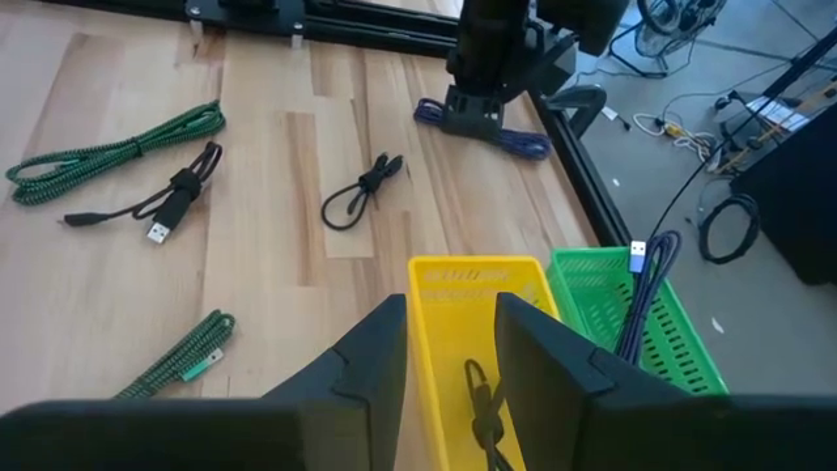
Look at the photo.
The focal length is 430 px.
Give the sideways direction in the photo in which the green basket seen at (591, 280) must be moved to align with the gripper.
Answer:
left
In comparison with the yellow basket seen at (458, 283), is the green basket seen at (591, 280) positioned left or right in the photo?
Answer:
right
